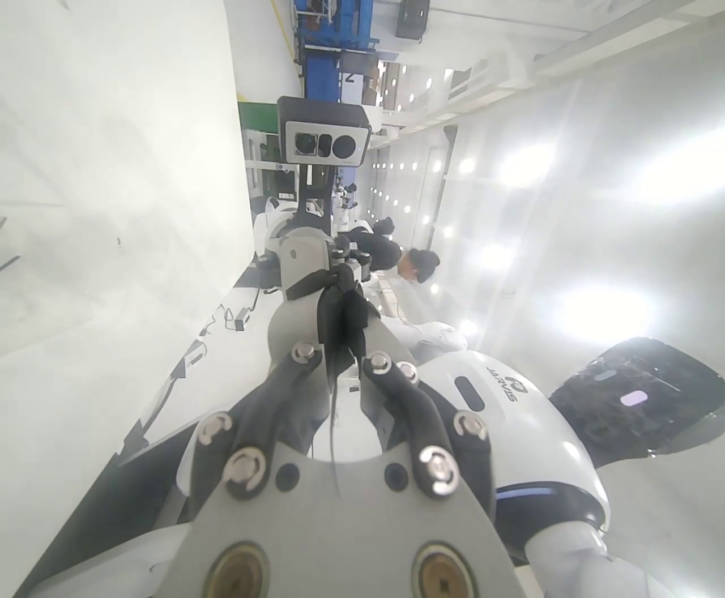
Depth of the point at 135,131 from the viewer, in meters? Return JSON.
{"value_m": 0.313}
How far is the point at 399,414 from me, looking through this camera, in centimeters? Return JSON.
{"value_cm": 7.7}
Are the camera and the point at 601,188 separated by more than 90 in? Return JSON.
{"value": true}
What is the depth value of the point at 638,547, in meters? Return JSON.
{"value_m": 2.766}
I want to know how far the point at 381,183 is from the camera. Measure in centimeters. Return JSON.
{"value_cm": 696.4}
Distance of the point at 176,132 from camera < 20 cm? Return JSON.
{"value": false}
